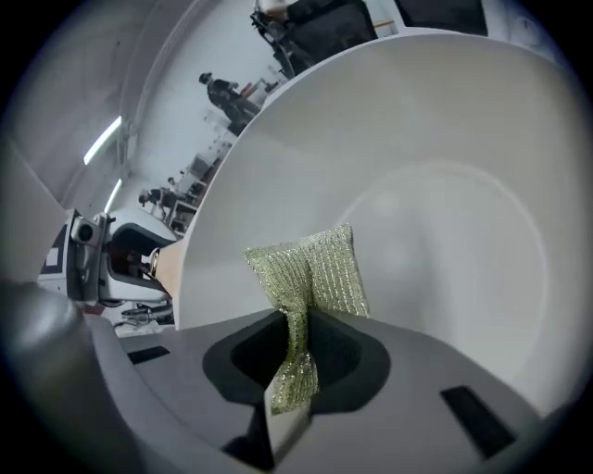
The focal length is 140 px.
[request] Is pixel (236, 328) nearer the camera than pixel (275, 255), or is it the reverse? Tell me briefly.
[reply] Pixel (236, 328), I think.
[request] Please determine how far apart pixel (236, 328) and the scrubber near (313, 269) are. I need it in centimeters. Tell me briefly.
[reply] About 7.1 centimetres apart.
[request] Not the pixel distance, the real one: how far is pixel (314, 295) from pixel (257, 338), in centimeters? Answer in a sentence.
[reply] They're about 6.0 centimetres apart.
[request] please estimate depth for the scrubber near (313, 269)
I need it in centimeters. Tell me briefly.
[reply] Close to 11.5 centimetres.
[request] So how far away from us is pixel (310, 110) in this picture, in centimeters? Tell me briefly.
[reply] Approximately 8.6 centimetres.
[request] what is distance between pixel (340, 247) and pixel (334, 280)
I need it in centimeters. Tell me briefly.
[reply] About 2.9 centimetres apart.
